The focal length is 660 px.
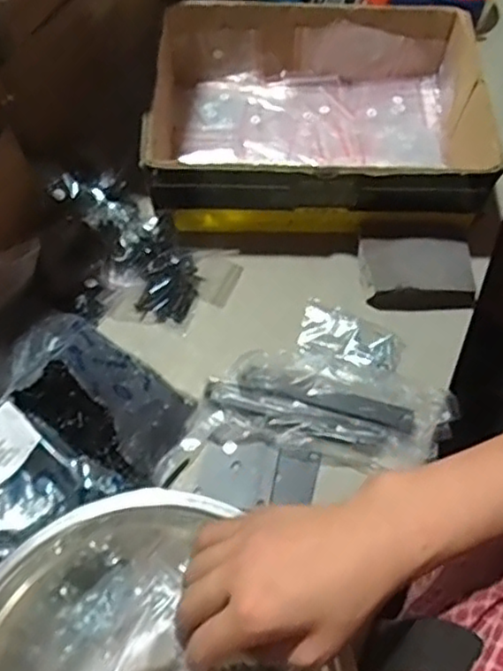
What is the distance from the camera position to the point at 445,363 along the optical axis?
0.58 m

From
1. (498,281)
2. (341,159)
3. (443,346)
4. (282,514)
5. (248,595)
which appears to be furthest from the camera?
(498,281)

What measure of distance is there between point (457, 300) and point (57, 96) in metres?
0.42

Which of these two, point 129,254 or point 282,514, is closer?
point 282,514

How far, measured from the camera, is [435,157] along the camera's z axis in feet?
2.14

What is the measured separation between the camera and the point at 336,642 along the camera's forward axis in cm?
36.2

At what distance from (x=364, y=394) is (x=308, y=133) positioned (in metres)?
0.28

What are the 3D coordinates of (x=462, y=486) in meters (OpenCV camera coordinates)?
(0.124, 0.088, 0.392)

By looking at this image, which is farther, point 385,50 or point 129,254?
point 385,50

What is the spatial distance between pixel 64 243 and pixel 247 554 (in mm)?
342

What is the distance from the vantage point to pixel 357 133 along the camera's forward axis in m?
0.67

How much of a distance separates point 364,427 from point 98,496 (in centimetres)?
20.7

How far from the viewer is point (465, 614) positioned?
39.4 cm

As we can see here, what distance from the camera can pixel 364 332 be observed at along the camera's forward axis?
0.58 m

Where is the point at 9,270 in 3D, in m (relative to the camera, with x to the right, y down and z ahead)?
(-0.187, -0.051, 0.513)

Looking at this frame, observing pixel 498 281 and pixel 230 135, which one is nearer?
pixel 230 135

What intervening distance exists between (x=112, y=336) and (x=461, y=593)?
1.108 ft

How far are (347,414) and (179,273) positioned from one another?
0.19 metres

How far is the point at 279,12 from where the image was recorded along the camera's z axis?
0.64 meters

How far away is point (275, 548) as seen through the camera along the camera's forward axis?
375 mm

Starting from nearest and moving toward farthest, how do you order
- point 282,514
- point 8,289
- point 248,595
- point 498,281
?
point 248,595
point 282,514
point 8,289
point 498,281

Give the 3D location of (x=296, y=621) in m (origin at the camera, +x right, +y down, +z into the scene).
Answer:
(0.024, 0.149, 0.356)

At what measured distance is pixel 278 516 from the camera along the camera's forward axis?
399 millimetres
